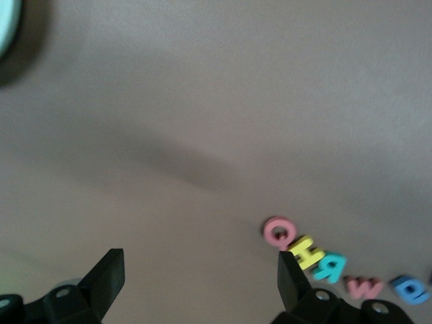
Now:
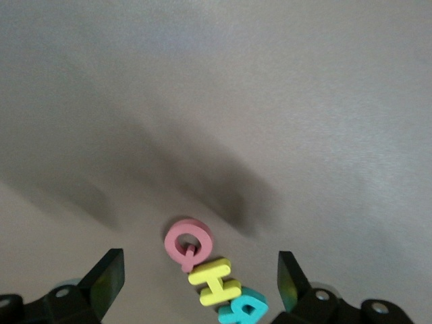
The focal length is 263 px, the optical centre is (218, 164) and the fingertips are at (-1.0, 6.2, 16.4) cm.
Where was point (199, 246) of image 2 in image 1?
[287, 232]
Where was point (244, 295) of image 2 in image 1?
[326, 256]
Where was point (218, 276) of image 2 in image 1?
[305, 248]
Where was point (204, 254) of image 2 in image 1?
[292, 236]
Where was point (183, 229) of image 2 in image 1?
[274, 224]
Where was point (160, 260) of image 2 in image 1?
[261, 247]
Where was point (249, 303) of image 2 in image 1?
[331, 261]
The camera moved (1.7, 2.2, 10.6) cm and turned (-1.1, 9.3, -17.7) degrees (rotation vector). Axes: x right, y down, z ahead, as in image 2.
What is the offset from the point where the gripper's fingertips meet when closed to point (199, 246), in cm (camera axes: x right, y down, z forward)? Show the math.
Match in image 1: (287, 232)
Lens distortion: small
Without the rotation = (287, 232) rotated by (1.1, -9.3, 17.7) degrees = (221, 236)
Parallax in x = 221 − 199 = 22 px
Pixels from centre = 221 − 218 = 3 px
Depth = (focal length × move right − pixels from centre × move ahead) ÷ parallax = (263 × 1.7 − 3 × 10.6) ÷ 22 = (447.1 − 31.8) ÷ 22 = 415.3 ÷ 22 = 18.9 cm
Right of the camera = (x − centre x) × depth ÷ focal length = (199 − 218) × 18.9 ÷ 263 = -1.4 cm
Down from the camera = (y − centre y) × depth ÷ focal length = (246 − 164) × 18.9 ÷ 263 = 5.9 cm
Offset = (right, down, depth) − fingertips = (-1.4, 5.9, 18.9) − (-1.0, 6.2, 16.4) = (-0.4, -0.3, 2.5) cm
Is that point where the fingertips would close? no
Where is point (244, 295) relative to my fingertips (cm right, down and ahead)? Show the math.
Match in image 1: (326, 256)
Lens distortion: small
Without the rotation = (326, 256) rotated by (1.1, -9.3, 17.7) degrees = (249, 267)
Parallax in y = 267 − 295 = -28 px
Pixels from centre = 267 − 164 = 103 px
Depth = (focal length × move down − pixels from centre × move ahead) ÷ parallax = (263 × 2.2 − 103 × 10.6) ÷ (-28) = (578.6 − 1091.8) ÷ (-28) = -513.2 ÷ (-28) = 18.3 cm
Right of the camera = (x − centre x) × depth ÷ focal length = (244 − 218) × 18.3 ÷ 263 = 1.8 cm
Down from the camera = (y − centre y) × depth ÷ focal length = (295 − 164) × 18.3 ÷ 263 = 9.1 cm
Offset = (right, down, depth) − fingertips = (1.8, 9.1, 18.3) − (-1.0, 6.2, 16.4) = (2.8, 2.9, 1.9) cm
Is that point where the fingertips would close? no
